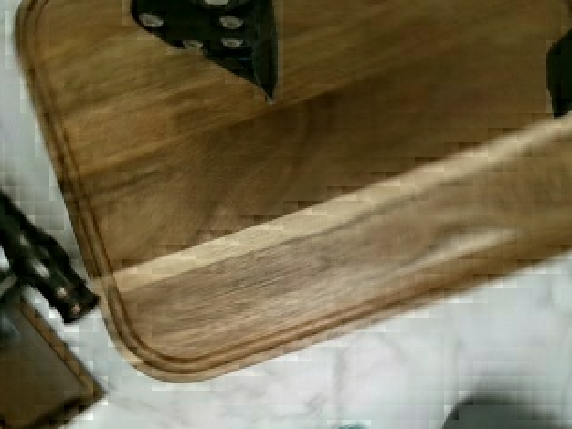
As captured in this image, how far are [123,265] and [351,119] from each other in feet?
0.61

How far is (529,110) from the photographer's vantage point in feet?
1.30

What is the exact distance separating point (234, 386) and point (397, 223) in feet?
0.52

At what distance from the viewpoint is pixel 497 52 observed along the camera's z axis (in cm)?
39.8

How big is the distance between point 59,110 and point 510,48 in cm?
32.1

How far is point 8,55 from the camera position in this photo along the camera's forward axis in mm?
409

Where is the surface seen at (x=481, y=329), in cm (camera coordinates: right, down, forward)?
(13.6, 8.0, 39.2)

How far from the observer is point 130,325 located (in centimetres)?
38.3

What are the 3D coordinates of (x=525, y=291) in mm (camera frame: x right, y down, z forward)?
(168, 54, 393)

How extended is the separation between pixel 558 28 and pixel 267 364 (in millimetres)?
314

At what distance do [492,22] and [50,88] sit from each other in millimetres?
316

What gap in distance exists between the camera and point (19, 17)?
405mm

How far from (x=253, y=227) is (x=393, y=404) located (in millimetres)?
156

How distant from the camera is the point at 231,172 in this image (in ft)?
1.29

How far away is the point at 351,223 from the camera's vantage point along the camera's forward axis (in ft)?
1.28

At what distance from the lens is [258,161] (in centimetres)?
39.3

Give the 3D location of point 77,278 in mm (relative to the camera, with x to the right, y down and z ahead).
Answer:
(-119, 37, 326)

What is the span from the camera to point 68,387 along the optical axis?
358mm
